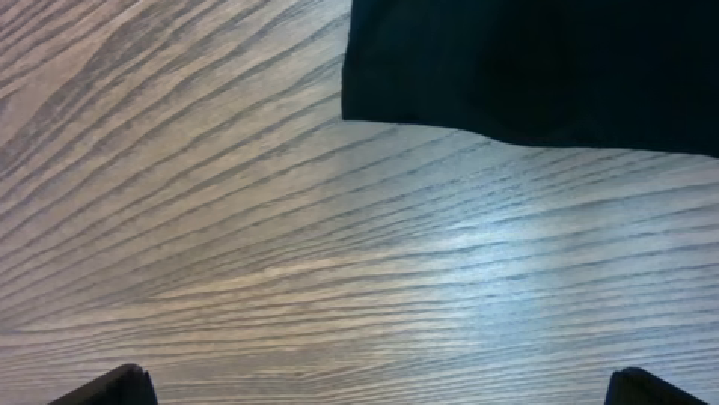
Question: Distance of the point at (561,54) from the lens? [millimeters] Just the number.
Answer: 140

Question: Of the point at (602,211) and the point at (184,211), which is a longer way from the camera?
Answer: point at (184,211)

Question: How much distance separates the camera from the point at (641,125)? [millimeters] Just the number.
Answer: 147

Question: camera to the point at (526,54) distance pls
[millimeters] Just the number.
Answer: 142

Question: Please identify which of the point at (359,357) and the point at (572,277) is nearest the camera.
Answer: point at (572,277)

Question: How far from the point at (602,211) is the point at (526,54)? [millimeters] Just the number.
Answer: 68

